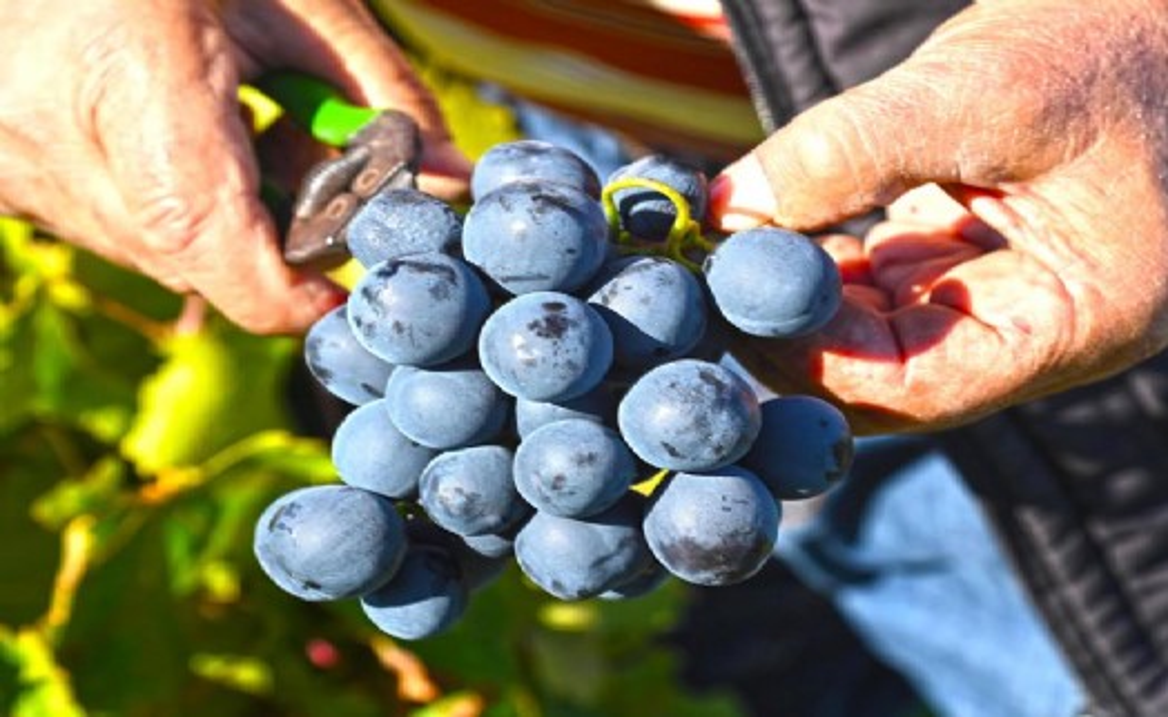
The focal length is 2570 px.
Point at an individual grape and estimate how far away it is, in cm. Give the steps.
Location: (328, 542)
Opposite edges: (255, 544), (404, 539)
Size in the image = √((404 − 255)² + (544 − 539)²) = 149 px
Actual size ≈ 2.7 cm
Depth = focal length × actual size ÷ size in the image = 2570 × 2.7 ÷ 149 = 46.6 cm
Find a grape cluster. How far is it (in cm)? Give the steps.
Location: (553, 395)
Opposite edges: (259, 519), (839, 279)
Size in the image = √((839 − 259)² + (519 − 279)²) = 628 px
Actual size ≈ 11.2 cm
Depth = focal length × actual size ÷ size in the image = 2570 × 11.2 ÷ 628 = 45.8 cm
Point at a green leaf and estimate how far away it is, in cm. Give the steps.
Location: (208, 397)
Opposite edges: (128, 457), (288, 339)
Size in the image = √((288 − 128)² + (457 − 339)²) = 199 px
Actual size ≈ 5.5 cm
Depth = focal length × actual size ÷ size in the image = 2570 × 5.5 ÷ 199 = 71.0 cm
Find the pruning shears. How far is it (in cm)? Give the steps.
Location: (346, 172)
Opposite edges: (331, 263), (344, 99)
Size in the image = √((344 − 331)² + (263 − 99)²) = 165 px
Actual size ≈ 3.4 cm
Depth = focal length × actual size ÷ size in the image = 2570 × 3.4 ÷ 165 = 53.0 cm
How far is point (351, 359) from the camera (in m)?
0.473
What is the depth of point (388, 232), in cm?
46.8
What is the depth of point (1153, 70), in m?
0.511
